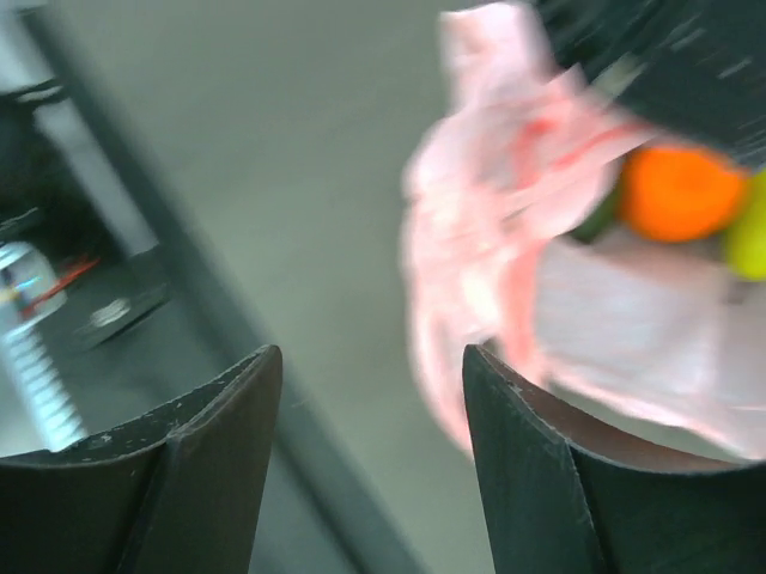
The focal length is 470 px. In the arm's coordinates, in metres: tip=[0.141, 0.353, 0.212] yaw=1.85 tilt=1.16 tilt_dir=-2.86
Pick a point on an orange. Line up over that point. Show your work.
Orange: at (681, 193)
Going straight down, the gripper lands at: (376, 397)
Gap right in the image ≈ 0.203 m
Gap up in the image ≈ 0.127 m
Image right, in the arm's axes = (cos(yaw), sin(yaw)) = (cos(1.85), sin(1.85)) = (-0.276, 0.961)
Image up, in the arm's axes = (-sin(yaw), cos(yaw)) = (-0.961, -0.276)
Move = gap right · image right + gap up · image up = 0.203 · (-0.276, 0.961) + 0.127 · (-0.961, -0.276) = (-0.178, 0.160) m
New position = tip + move = (0.141, 0.353) + (-0.178, 0.160) = (-0.037, 0.513) m
Distance to move = √((-0.178)² + 0.160²) = 0.239 m
Lined up to begin with (within 0.02 m)? 0.239 ≥ 0.02, so no
